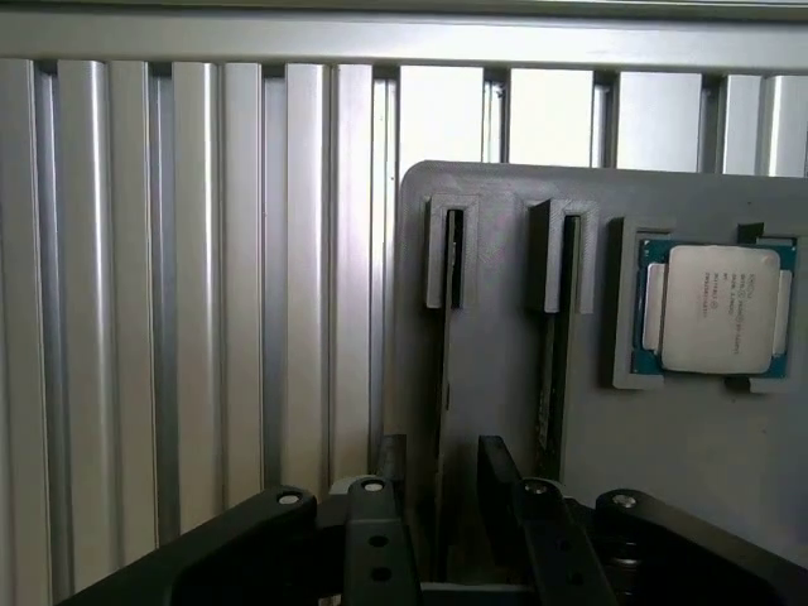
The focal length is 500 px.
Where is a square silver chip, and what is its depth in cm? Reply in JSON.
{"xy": [713, 311], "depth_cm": 16.2}
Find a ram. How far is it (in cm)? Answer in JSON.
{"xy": [445, 359], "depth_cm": 15.2}
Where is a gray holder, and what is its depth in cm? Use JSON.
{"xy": [505, 202], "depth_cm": 17.2}
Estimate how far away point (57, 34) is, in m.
0.174
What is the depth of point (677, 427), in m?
0.178
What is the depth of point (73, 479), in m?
0.183
